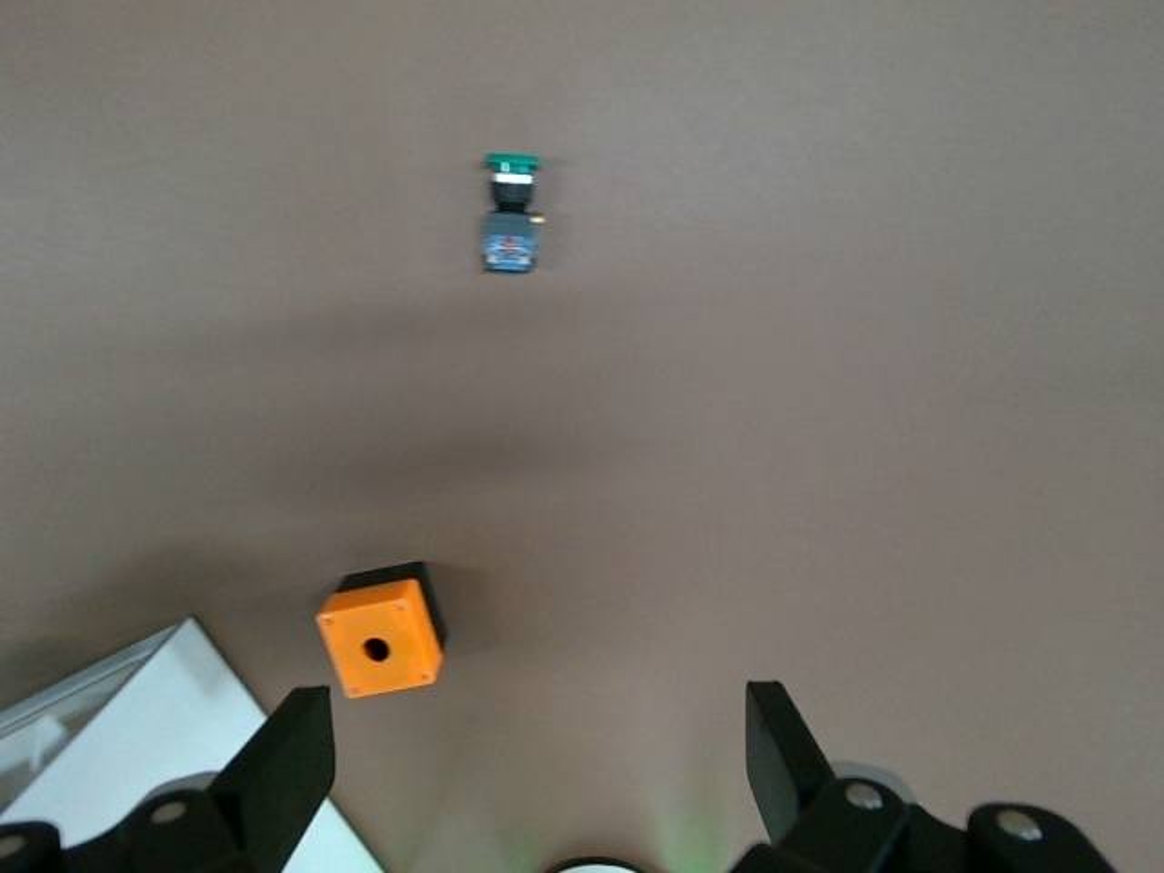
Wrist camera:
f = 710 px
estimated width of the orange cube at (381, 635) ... 8.4 cm
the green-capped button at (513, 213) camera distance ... 48.4 cm
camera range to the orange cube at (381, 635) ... 54.2 cm
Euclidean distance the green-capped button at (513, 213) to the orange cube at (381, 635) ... 33.1 cm
